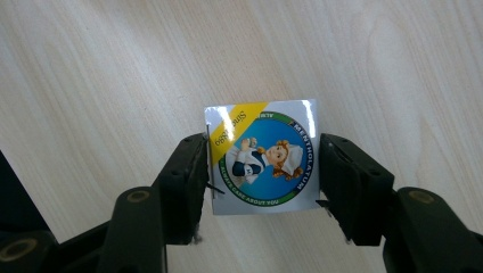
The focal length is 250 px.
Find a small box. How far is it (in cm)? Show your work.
Location: (262, 133)
Endpoints: (260, 102), (267, 211)
Size in pixels = √((267 - 260)² + (211 - 102)²) = 109 px
Real size ≈ 4.3 cm
Depth = focal length × real size / size in pixels = 250 × 4.3 / 109 = 9.9 cm
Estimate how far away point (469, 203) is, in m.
0.166
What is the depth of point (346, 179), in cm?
7.5
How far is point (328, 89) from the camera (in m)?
0.156
